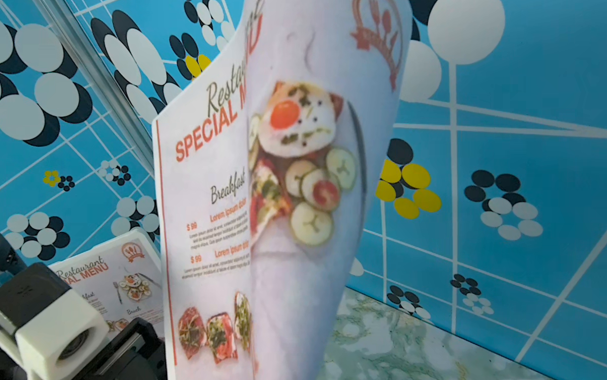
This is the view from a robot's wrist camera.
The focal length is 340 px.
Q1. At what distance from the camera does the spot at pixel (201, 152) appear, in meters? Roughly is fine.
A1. 0.16 m.

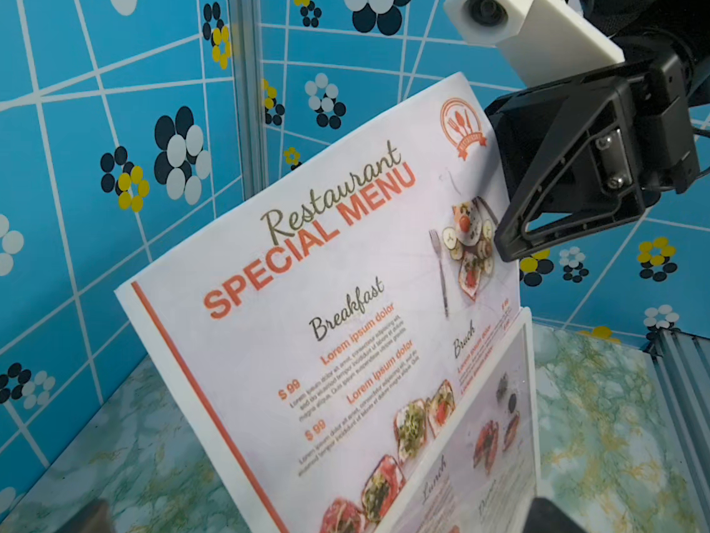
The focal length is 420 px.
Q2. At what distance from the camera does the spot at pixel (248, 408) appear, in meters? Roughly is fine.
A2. 0.13 m.

